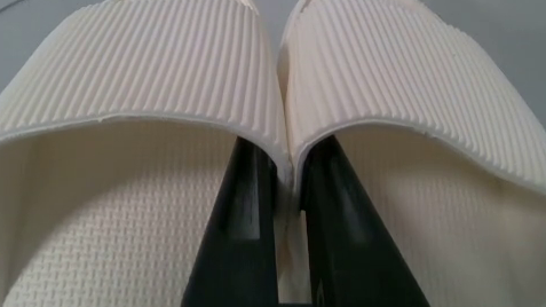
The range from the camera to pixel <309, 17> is 6.1 inches.
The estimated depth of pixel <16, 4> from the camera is 41.2 inches.
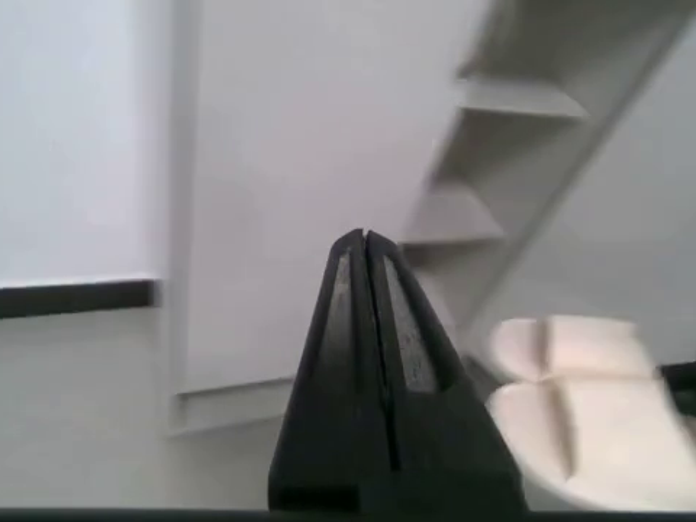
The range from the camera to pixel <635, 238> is 24.4 inches.
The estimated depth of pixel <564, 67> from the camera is 26.2 inches.
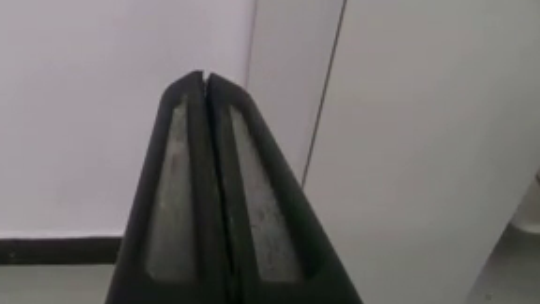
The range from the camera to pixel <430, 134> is 26.5 inches.
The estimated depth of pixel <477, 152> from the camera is 28.0 inches.
